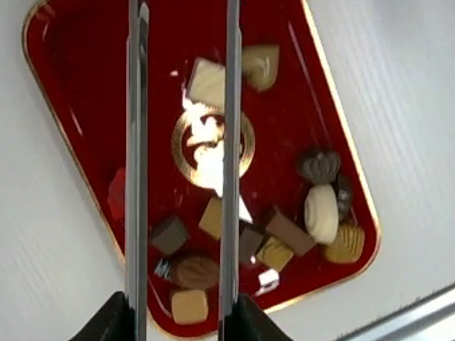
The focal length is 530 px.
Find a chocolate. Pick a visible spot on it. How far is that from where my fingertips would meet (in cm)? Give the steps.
Where the fingertips would meet: pixel (180, 307), depth ~ 14.9 cm
Chocolate: pixel (281, 227), depth ~ 34.4 cm
Forward = object depth - fingertip depth = 34.4 - 14.9 = 19.5 cm
Right of the fingertips ~ 6.2 cm
Down from the fingertips ~ -2.8 cm
Straight-line distance = sqrt(forward**2 + right**2 + down**2) = sqrt(19.5**2 + 6.2**2 + (-2.8)**2) = 20.7 cm
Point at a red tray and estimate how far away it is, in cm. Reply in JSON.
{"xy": [75, 31], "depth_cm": 32.5}
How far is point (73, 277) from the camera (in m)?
0.370
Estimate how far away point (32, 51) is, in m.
0.315
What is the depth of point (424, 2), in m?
0.332
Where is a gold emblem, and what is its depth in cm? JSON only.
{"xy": [197, 133], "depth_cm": 34.5}
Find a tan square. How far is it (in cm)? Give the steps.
Pixel: (188, 304)
Opposite edges: (172, 307), (207, 307)
Size in pixels = 207 - 172 = 35 px
Physical size ~ 2.4 cm
Distance from the camera = focal length * physical size / size in pixels = 530 * 2.4 / 35 = 36.3 cm
